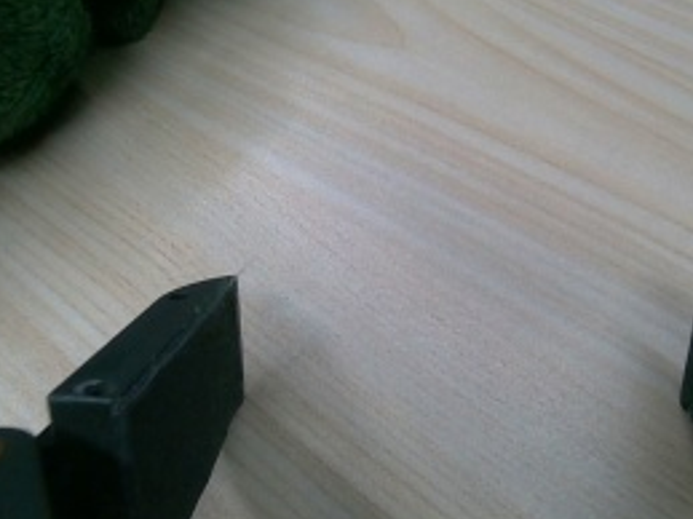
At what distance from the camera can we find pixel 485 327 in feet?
0.35

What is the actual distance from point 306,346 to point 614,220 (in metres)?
0.07

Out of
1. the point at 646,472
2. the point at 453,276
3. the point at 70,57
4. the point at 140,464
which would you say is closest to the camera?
the point at 140,464

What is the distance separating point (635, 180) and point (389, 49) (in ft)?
0.22

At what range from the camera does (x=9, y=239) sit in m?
0.13

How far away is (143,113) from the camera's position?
141 millimetres

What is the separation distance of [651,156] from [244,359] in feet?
0.32

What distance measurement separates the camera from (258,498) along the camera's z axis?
3.79 inches

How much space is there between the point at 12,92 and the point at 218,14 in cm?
5.6

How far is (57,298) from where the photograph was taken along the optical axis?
11.9cm

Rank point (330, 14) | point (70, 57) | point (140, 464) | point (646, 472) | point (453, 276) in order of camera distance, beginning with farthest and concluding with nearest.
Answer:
point (330, 14), point (70, 57), point (453, 276), point (646, 472), point (140, 464)

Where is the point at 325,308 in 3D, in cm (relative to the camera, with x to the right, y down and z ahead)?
(-0.4, 1.0, 11.2)

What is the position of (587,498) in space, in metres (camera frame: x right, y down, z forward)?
(0.039, 0.039, 0.091)

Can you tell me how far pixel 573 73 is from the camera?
0.450ft

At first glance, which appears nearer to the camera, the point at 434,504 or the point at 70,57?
the point at 434,504

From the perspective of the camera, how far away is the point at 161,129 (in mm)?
138

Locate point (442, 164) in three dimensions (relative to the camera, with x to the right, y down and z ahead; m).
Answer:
(0.021, -0.021, 0.127)

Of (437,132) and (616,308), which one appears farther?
(437,132)

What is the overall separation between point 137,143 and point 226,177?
24 millimetres

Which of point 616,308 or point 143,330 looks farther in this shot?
point 616,308

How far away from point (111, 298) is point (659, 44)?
0.14 meters

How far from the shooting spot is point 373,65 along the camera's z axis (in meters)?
0.14

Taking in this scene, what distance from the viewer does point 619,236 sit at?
0.374ft
